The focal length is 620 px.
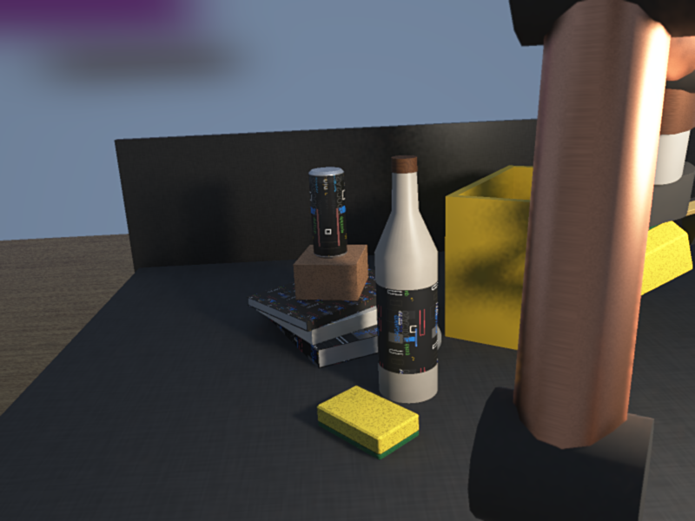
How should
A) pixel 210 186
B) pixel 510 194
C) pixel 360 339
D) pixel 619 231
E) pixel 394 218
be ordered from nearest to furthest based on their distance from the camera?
pixel 619 231
pixel 394 218
pixel 360 339
pixel 510 194
pixel 210 186

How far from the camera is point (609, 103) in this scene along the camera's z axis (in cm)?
28.7

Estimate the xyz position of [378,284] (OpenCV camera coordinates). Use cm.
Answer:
(3.7, 2.9, 74.9)

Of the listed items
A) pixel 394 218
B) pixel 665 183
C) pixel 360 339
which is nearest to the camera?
pixel 665 183

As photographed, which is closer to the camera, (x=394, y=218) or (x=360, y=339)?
(x=394, y=218)

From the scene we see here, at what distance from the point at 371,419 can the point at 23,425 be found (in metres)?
0.433

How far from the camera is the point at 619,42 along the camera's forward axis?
0.928 feet

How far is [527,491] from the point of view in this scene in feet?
1.039

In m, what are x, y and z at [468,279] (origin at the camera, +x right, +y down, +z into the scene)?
(0.178, 0.028, 0.909)

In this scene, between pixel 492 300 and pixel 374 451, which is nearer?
pixel 374 451

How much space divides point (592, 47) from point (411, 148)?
1.045 m

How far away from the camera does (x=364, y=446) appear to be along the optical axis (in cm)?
67.5

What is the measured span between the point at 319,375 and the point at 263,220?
58.1 centimetres

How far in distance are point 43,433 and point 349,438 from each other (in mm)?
371

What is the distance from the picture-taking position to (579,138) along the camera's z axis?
0.965 feet

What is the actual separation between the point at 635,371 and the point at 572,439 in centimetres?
58.0

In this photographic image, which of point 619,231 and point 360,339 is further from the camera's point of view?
point 360,339

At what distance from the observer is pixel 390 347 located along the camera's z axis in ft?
2.482

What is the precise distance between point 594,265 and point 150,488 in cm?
51.8

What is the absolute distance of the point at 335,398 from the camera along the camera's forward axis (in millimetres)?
736

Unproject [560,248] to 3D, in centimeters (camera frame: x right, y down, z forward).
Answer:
(10.5, -0.6, 30.5)

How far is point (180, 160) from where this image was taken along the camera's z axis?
4.303ft

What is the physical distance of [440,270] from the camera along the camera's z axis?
1.265m
